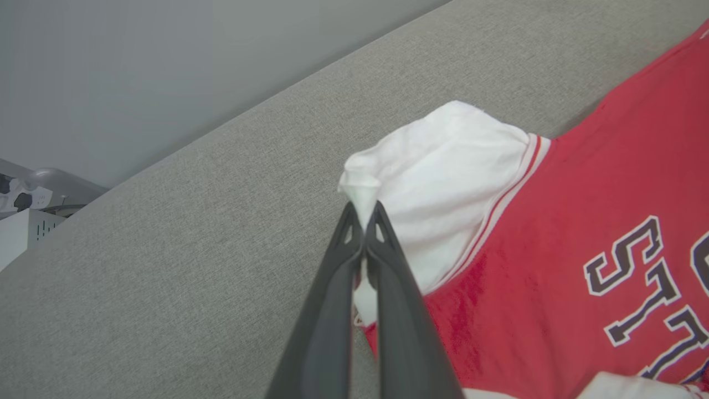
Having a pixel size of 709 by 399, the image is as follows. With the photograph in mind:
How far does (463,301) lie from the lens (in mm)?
176

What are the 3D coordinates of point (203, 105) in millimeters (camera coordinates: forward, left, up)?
(455, 257, 145)

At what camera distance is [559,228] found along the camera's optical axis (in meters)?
0.188

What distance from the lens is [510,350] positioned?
16.5cm

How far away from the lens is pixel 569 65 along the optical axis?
0.792ft

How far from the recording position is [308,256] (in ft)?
0.645

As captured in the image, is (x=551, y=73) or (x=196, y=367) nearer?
(x=196, y=367)

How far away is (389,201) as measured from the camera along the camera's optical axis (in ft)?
0.389

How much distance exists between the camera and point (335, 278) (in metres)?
0.071

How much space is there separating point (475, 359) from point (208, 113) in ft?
1.684

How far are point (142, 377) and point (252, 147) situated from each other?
0.191 meters

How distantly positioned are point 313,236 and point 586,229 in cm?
19.7

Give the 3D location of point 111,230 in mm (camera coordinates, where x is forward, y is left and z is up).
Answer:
(229, 213, -35)

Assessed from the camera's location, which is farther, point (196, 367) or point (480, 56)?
point (480, 56)

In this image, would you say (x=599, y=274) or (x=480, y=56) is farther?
(x=480, y=56)

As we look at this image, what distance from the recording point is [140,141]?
1.483ft

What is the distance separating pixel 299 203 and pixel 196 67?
0.329 meters

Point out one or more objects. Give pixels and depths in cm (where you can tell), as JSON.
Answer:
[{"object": "bare grey wall", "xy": [111, 67], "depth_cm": 33.7}, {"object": "white vented equipment box", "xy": [21, 238]}]
